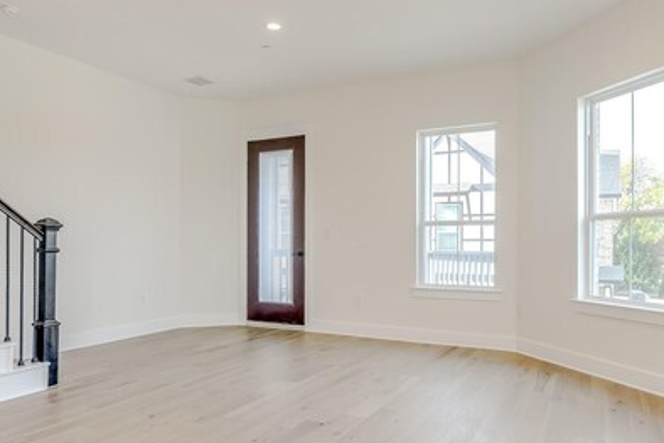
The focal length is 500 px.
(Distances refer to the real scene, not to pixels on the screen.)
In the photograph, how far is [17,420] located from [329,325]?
3.43 metres

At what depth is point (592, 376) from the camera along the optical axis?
3.89m

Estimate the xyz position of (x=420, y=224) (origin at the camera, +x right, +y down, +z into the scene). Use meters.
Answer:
(0.94, 0.05, 5.39)

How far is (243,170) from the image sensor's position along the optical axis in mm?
6397

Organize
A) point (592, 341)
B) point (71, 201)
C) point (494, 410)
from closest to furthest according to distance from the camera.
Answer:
point (494, 410), point (592, 341), point (71, 201)

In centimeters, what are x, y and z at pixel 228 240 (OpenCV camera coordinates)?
(-132, 25, 638)

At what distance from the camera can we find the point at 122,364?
4.20m

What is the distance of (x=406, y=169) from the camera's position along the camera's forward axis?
545 cm

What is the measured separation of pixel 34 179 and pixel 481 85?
4.37 meters

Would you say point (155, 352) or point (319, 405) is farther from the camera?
point (155, 352)

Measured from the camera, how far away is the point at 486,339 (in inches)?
194

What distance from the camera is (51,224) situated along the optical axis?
364 cm

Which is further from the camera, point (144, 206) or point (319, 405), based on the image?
point (144, 206)

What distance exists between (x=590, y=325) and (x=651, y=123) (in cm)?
159

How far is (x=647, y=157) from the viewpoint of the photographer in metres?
3.74

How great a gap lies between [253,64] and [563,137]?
2.99 metres

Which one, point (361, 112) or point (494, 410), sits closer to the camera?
point (494, 410)

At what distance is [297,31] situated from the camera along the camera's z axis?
4.29 m

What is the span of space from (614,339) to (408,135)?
2791mm

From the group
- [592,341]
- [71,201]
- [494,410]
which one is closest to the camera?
[494,410]

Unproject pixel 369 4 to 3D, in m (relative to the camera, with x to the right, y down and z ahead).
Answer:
(0.28, -1.60, 3.80)

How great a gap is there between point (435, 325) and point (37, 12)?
4.48 meters

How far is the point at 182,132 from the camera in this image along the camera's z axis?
6202mm
